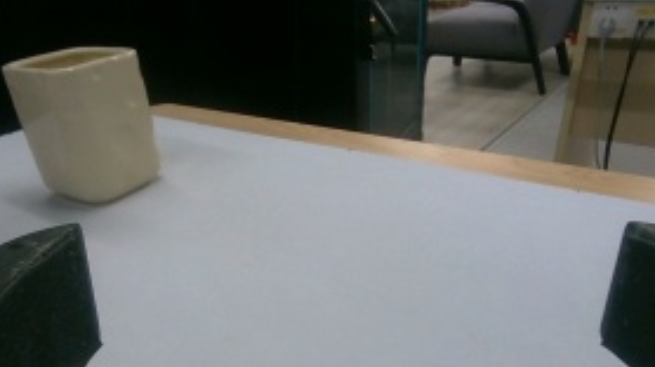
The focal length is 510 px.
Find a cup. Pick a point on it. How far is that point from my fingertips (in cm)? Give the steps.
Where the fingertips would meet: pixel (353, 283), depth ≈ 11.2 cm
Cup: pixel (76, 85), depth ≈ 36.6 cm
Ahead = object depth - fingertip depth = 36.6 - 11.2 = 25.4 cm
Right of the fingertips ≈ -17.8 cm
Down from the fingertips ≈ -12.7 cm
Distance = √(ahead² + right² + down²) = √(25.4² + (-17.8)² + (-12.7)²) = 33.5 cm
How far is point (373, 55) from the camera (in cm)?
167.1
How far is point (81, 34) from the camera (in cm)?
112.3
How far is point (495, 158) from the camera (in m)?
0.507
